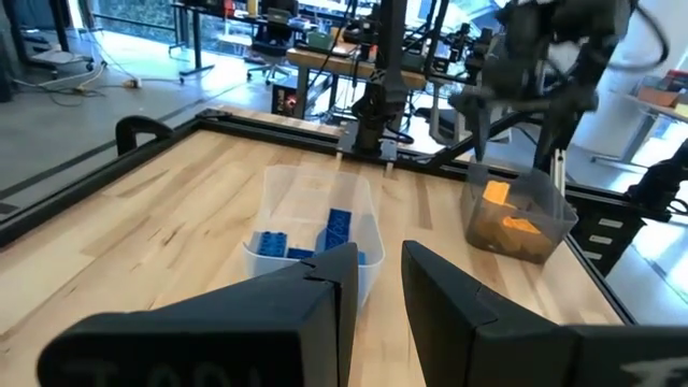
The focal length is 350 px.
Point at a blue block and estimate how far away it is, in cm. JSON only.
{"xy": [273, 240], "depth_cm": 43.1}
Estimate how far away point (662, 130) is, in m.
3.411
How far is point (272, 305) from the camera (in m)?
0.054
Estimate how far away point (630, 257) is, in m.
2.284
